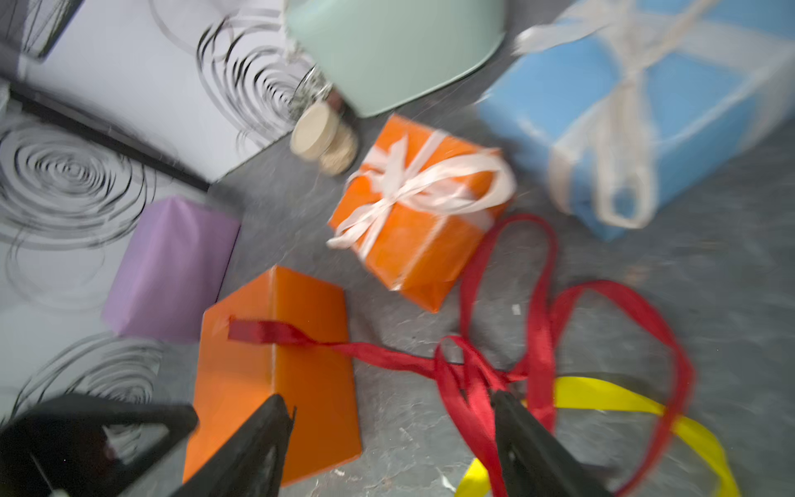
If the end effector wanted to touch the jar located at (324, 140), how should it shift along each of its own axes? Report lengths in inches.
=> 3.7 in left; 1.6 in up; 13.6 in forward
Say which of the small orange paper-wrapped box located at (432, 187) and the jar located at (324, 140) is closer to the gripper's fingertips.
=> the small orange paper-wrapped box
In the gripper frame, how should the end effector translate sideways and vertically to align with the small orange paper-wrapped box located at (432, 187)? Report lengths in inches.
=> 1.3 in right; 1.0 in up
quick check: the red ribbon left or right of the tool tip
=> right
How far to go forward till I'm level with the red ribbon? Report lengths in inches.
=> around 4.4 in
